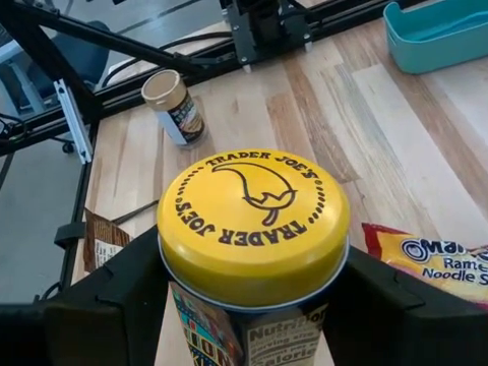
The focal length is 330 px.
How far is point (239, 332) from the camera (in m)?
0.08
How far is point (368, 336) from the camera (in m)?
0.07
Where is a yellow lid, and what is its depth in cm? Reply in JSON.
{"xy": [252, 215], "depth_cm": 7.5}
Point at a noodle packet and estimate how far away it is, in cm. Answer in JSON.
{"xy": [485, 275], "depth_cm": 24.4}
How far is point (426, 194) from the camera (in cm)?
35.4
